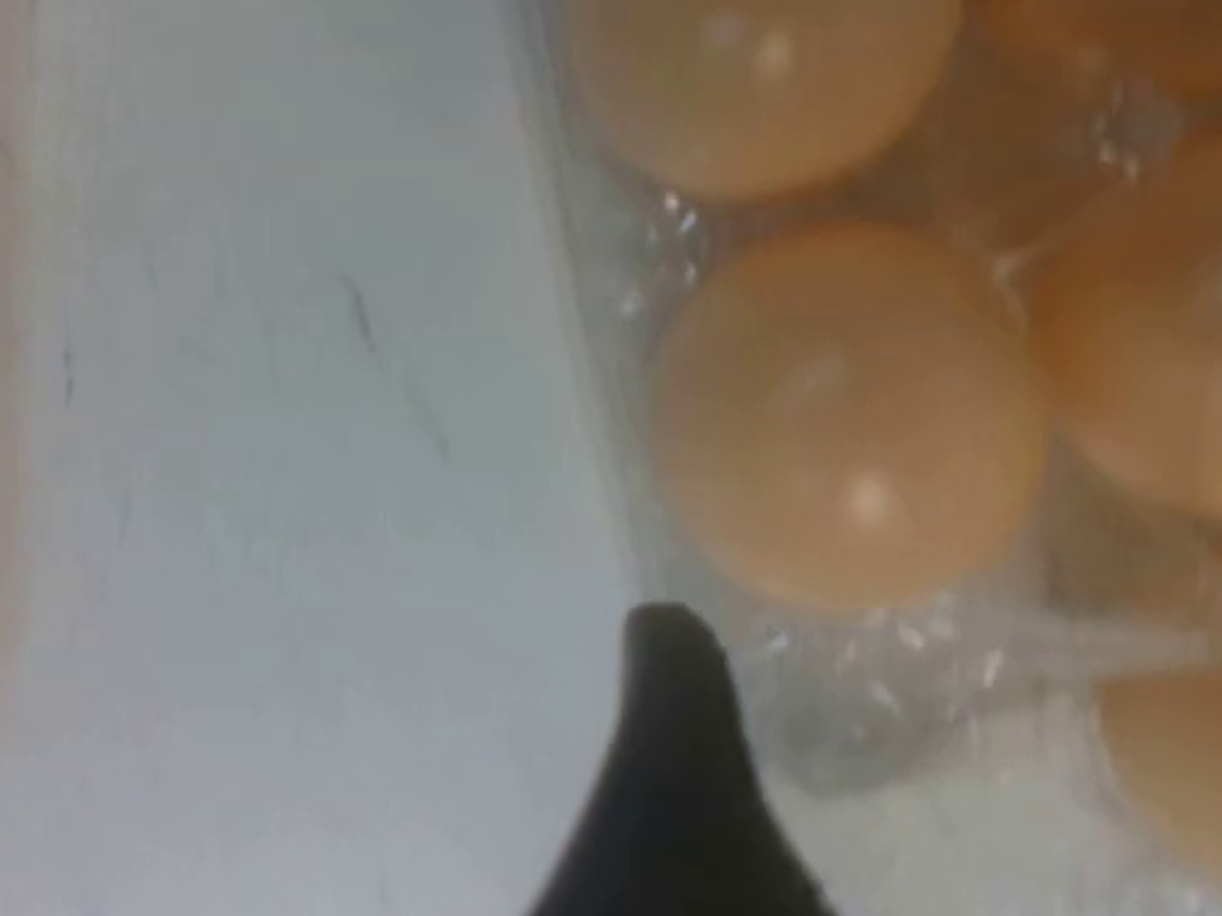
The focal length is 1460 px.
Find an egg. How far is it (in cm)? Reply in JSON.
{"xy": [849, 416], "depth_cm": 16.0}
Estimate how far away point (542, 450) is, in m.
0.21
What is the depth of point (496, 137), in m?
0.21
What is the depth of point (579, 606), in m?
0.22
